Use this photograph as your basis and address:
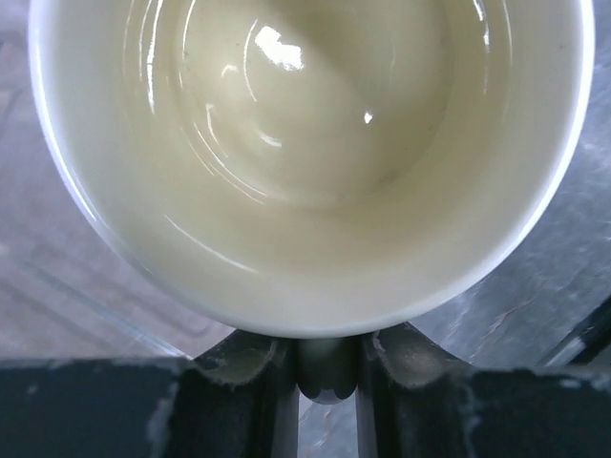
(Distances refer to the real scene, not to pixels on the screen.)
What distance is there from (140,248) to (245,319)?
27mm

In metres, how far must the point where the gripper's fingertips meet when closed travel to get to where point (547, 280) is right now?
0.182

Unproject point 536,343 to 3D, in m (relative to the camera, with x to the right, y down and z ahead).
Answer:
(0.156, 0.077, 0.266)

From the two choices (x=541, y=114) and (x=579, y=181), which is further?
(x=579, y=181)

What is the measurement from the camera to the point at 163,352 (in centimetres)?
29.6

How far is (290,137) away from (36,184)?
213 mm

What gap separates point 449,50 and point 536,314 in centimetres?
20.8

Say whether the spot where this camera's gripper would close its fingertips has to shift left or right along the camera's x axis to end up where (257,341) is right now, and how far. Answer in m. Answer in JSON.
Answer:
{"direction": "left", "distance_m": 0.019}

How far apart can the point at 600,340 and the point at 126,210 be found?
0.298 meters

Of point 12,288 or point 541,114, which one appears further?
point 12,288

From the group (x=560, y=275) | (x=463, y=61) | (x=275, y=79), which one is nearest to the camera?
(x=463, y=61)

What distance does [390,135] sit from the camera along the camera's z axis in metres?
0.138

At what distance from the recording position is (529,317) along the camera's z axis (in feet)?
0.860

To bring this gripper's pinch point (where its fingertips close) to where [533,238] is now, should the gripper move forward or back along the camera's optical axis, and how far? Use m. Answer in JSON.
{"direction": "forward", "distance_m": 0.101}

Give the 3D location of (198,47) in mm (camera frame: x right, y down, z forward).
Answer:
(-33, -56, 128)

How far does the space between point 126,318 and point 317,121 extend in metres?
0.220

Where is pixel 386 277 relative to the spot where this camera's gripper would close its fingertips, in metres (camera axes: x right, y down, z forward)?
(0.010, -0.008, -0.056)

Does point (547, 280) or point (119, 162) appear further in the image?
point (547, 280)

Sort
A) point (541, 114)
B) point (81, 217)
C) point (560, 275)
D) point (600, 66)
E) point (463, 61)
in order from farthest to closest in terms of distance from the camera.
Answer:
point (81, 217)
point (560, 275)
point (600, 66)
point (463, 61)
point (541, 114)

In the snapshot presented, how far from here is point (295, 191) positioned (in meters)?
0.137

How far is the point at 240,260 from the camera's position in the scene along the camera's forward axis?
97 mm

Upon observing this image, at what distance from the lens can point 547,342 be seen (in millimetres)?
265

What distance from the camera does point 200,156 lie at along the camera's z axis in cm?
12.6

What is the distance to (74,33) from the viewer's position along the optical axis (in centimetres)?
9.0

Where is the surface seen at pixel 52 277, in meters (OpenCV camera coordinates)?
(-0.171, 0.033, 0.290)

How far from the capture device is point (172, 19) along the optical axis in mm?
119

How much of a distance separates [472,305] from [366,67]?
187 mm
